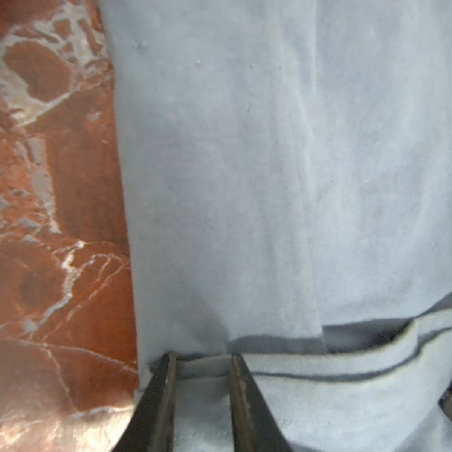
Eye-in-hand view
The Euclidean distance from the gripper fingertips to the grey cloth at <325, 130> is 10 cm.
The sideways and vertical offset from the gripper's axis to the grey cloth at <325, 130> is 5 cm right and 7 cm up.
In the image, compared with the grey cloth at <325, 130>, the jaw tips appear lower.
